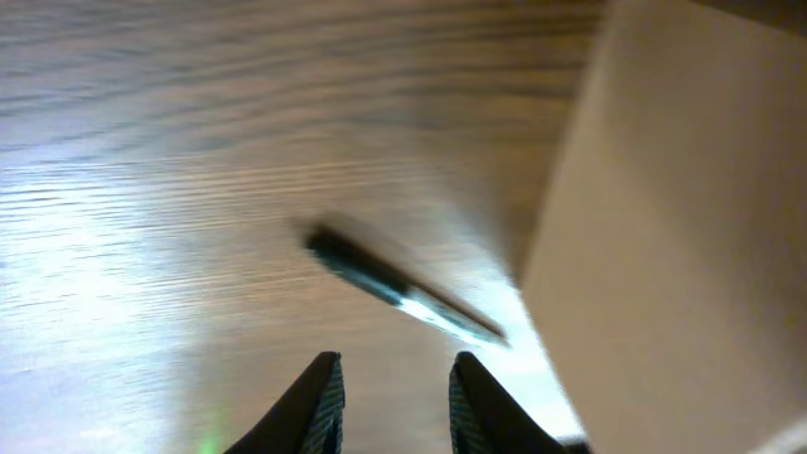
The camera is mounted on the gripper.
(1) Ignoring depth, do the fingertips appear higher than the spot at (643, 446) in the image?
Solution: yes
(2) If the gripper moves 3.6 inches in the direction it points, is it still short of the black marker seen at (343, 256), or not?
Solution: no
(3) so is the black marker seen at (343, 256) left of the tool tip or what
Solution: yes
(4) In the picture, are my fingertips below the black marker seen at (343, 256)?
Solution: yes
